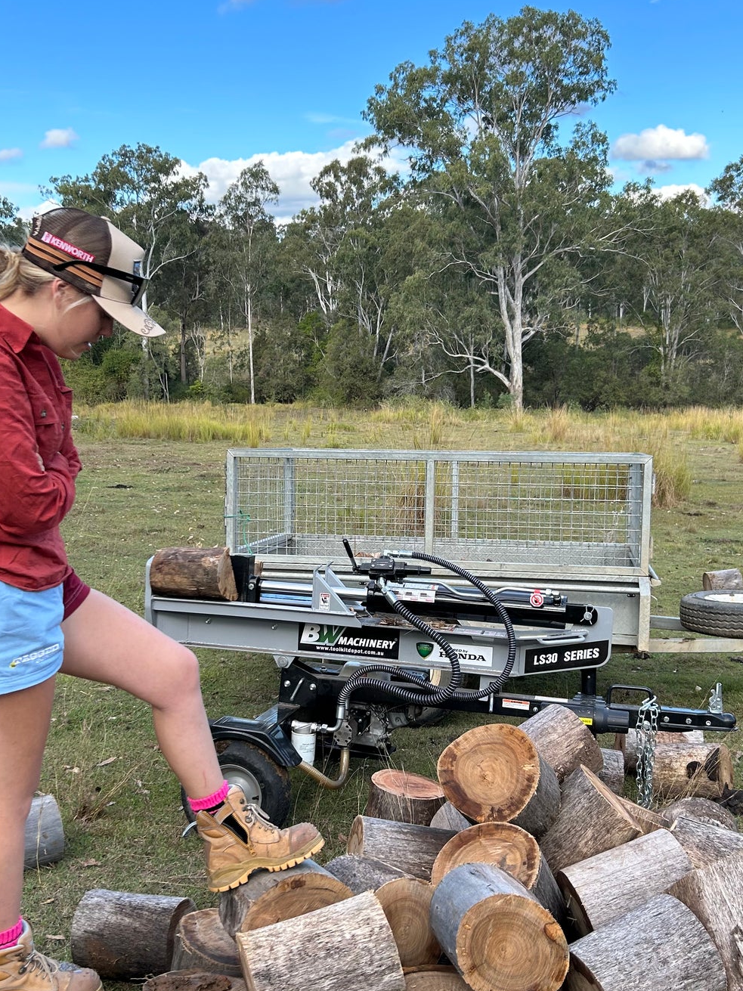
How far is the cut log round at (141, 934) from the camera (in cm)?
332.0
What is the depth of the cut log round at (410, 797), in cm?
403.5
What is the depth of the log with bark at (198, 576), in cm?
486.7
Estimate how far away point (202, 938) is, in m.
3.148
